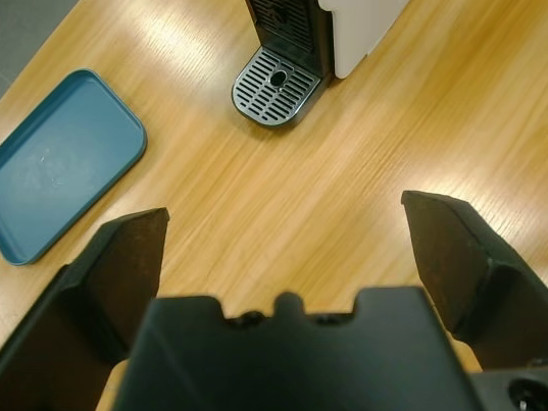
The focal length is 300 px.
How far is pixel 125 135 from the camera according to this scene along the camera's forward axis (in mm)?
392

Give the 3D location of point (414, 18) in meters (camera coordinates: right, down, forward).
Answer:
(0.158, -0.208, 0.348)

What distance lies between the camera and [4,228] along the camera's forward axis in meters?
0.400

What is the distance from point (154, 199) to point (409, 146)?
290 mm

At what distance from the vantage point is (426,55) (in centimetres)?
33.4

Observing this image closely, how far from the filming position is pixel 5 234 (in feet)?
1.302

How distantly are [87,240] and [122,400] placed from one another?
1.256 ft

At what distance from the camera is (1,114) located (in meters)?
0.455

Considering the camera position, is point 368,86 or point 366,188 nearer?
point 366,188

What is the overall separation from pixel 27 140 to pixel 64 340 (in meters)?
0.471

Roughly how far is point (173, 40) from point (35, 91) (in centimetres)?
21.7

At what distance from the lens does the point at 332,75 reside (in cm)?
33.6

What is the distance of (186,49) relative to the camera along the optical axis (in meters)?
0.408

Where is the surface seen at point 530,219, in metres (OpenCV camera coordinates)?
(0.238, 0.013, 0.270)

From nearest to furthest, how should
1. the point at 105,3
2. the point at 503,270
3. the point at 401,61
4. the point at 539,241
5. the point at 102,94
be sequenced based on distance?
the point at 503,270
the point at 539,241
the point at 401,61
the point at 102,94
the point at 105,3

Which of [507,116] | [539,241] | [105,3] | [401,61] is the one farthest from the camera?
[105,3]

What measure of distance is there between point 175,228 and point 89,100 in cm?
22.1

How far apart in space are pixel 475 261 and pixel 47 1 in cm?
229.1

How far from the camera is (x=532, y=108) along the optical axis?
295mm

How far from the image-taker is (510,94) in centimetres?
30.3

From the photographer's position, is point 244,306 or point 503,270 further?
point 244,306

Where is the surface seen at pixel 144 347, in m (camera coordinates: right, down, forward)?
(-0.022, 0.024, 0.050)

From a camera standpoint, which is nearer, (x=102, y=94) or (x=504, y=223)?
(x=504, y=223)
